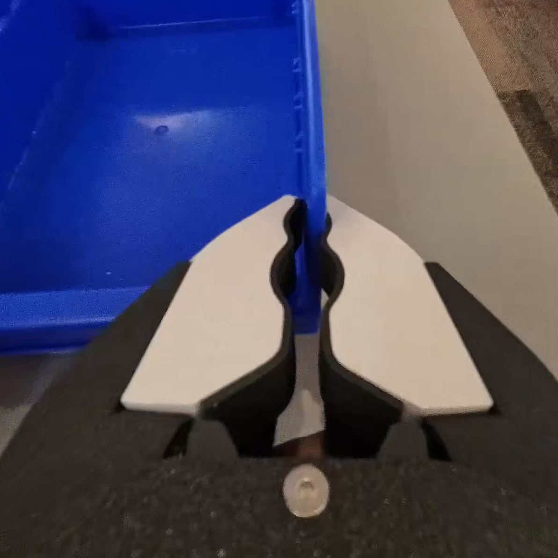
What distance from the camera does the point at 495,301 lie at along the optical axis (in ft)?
0.585

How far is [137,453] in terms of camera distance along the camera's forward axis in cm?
6.3

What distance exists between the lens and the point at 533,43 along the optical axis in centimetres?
117.4

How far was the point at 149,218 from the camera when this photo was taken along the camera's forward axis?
0.740 feet

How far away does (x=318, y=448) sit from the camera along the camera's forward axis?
16.7 cm

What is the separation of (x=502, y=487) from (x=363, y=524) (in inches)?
0.76

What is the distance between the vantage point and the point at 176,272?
94mm

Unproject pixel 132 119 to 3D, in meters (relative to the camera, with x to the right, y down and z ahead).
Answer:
(-0.102, -0.115, 0.263)

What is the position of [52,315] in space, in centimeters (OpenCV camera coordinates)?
(-7.7, 1.1, 14.0)

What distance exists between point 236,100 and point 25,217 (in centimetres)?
15.2

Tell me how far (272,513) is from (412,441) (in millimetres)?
23

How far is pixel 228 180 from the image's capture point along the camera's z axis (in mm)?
230

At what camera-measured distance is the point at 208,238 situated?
0.705 ft

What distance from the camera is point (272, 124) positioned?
0.798ft

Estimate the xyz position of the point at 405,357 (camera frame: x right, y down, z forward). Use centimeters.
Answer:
(2.4, 1.4, 7.2)
